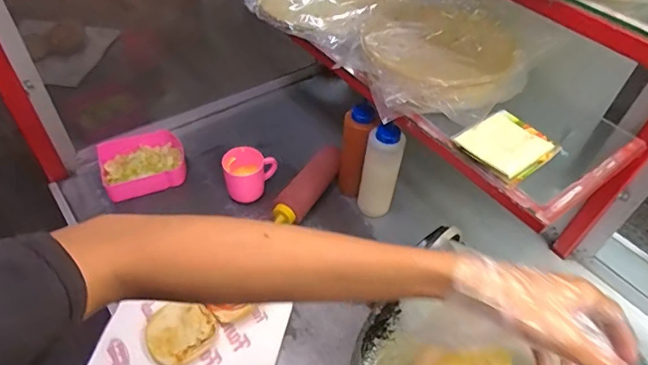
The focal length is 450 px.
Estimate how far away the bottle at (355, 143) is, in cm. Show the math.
Endpoints: (368, 102), (342, 193)
Actual span ≈ 16.8 cm
Span in pixels = √((368 - 342)² + (193 - 102)²) = 95 px
Distance = focal length × actual span / span in pixels = 450 × 16.8 / 95 = 79.6 cm
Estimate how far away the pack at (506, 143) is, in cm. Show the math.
Endpoints: (451, 137), (560, 149)
Actual span ≈ 13.6 cm
Span in pixels = √((560 - 451)² + (149 - 137)²) = 110 px
Distance = focal length × actual span / span in pixels = 450 × 13.6 / 110 = 55.6 cm
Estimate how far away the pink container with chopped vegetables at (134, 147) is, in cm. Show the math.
Endpoints: (100, 174), (184, 154)
Actual span ≈ 16.6 cm
Span in pixels = √((184 - 100)² + (174 - 154)²) = 86 px
Distance = focal length × actual span / span in pixels = 450 × 16.6 / 86 = 86.9 cm
